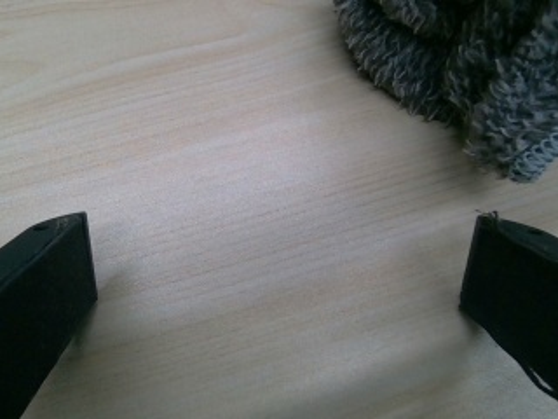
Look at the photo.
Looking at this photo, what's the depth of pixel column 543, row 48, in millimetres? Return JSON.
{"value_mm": 90}
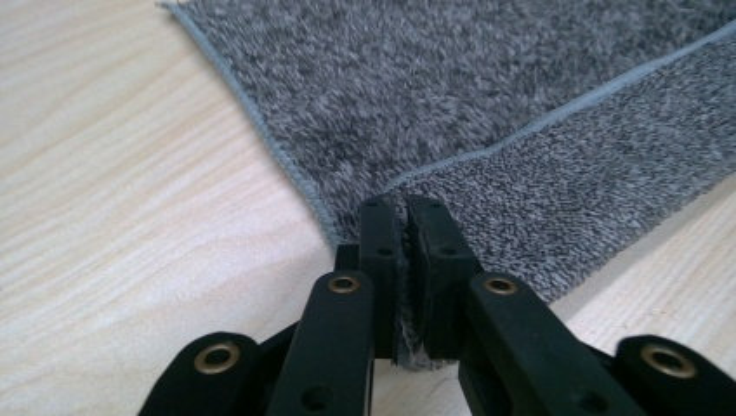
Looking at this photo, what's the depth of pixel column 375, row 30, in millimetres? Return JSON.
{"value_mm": 188}
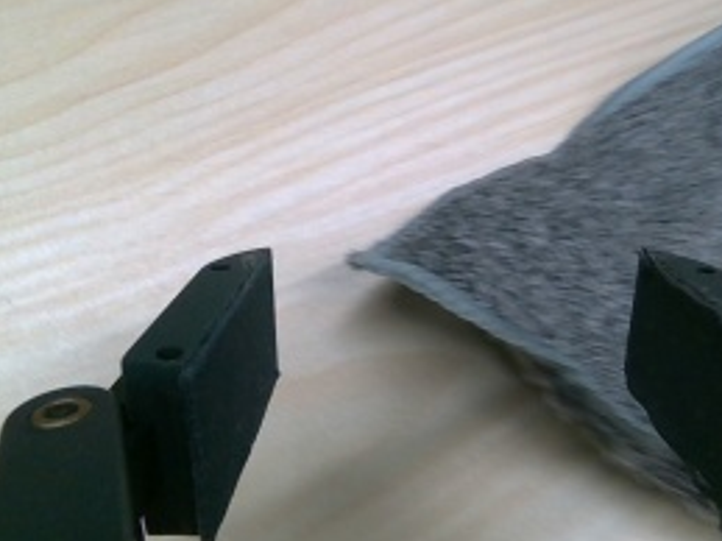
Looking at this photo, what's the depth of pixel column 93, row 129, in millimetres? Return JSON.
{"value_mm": 164}
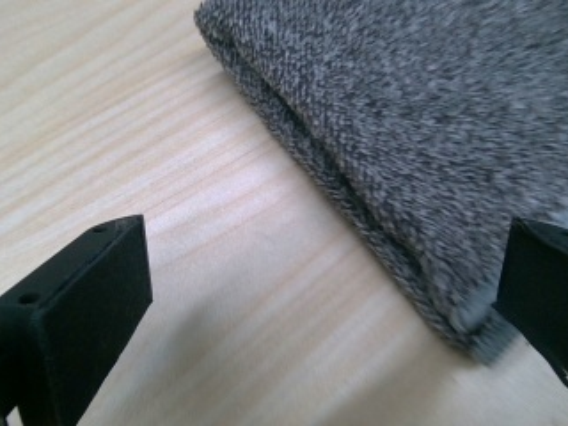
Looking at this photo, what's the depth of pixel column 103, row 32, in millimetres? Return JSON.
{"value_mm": 167}
